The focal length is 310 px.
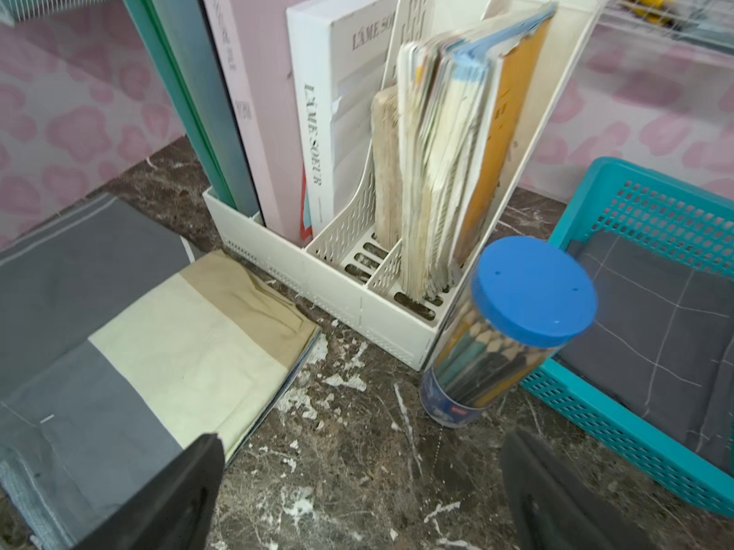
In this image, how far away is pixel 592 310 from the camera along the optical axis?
177mm

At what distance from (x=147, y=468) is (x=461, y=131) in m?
0.388

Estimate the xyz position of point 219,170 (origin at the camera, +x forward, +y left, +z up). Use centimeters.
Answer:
(34.8, 16.9, 11.2)

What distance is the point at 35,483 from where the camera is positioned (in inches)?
10.37

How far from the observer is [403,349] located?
34.8 centimetres

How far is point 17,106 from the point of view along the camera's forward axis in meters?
0.420

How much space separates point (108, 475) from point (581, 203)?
0.561 m

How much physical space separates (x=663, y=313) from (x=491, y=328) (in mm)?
339

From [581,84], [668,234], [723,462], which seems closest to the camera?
[723,462]

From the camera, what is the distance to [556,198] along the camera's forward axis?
0.580 m

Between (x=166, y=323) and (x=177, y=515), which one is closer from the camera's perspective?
(x=177, y=515)

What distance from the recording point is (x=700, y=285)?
395 millimetres

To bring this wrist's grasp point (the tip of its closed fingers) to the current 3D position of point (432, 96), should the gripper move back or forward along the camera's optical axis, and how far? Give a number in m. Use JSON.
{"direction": "forward", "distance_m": 0.140}

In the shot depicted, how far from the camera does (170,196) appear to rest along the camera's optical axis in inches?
20.09

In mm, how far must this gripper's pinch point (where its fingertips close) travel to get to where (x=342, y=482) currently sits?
243

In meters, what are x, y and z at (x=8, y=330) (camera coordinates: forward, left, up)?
(0.342, 0.412, -0.059)

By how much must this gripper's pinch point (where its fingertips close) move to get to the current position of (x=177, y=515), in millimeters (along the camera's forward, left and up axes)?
(-25, 42, -1)

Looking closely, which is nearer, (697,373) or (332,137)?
(332,137)

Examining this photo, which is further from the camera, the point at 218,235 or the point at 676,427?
the point at 218,235

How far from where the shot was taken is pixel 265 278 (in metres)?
0.426

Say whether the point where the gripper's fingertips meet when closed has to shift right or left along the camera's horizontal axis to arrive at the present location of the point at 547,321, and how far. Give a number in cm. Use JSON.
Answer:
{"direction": "right", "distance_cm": 10.0}

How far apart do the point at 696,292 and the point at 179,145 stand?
2.739 ft

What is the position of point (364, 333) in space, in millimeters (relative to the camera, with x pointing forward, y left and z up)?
(377, 4, -67)

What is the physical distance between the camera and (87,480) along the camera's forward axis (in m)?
0.268

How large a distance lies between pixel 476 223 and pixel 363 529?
31.1cm

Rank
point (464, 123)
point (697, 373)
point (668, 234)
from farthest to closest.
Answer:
point (668, 234) → point (697, 373) → point (464, 123)

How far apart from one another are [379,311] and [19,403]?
1.232 feet
